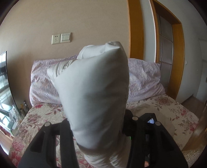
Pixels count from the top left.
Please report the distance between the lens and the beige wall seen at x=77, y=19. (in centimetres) 47.0 cm.
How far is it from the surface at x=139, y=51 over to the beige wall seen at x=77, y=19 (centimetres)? 62.8 cm.
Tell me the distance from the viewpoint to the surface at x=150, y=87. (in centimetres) 56.8 cm.
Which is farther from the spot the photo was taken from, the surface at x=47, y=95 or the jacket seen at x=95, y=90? The surface at x=47, y=95.
